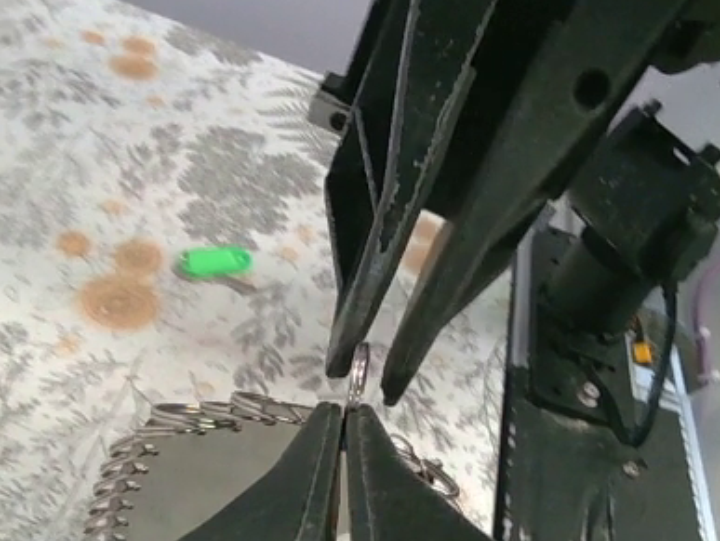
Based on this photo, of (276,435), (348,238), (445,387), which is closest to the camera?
(348,238)

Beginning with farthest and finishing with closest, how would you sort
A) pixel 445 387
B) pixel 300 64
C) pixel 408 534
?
pixel 300 64 > pixel 445 387 > pixel 408 534

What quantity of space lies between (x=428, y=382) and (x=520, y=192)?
0.289 metres

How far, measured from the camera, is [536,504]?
385 millimetres

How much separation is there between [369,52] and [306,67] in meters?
0.560

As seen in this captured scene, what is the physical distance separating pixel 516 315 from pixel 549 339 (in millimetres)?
34

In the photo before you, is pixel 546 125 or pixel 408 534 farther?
pixel 546 125

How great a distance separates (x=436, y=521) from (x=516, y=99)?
0.104 metres

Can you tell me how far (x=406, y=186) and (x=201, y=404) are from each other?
0.808 feet

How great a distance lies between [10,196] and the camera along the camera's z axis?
45.3 centimetres

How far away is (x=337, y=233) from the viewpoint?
19.6 centimetres

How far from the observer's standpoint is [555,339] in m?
0.481

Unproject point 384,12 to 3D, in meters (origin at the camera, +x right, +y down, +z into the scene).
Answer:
(0.006, -0.068, 0.197)

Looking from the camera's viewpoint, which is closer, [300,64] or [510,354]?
[510,354]

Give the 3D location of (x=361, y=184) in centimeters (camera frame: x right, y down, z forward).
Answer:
(0.1, -2.4, 20.8)

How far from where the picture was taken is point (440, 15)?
0.525ft

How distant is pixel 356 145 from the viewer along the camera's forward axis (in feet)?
0.683

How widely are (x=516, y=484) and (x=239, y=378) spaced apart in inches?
6.44

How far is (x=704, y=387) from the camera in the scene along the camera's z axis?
504mm

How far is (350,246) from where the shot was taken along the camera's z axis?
0.628 ft

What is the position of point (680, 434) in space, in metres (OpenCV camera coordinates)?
(0.205, 0.105, 0.456)

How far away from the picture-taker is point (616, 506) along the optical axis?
0.397m
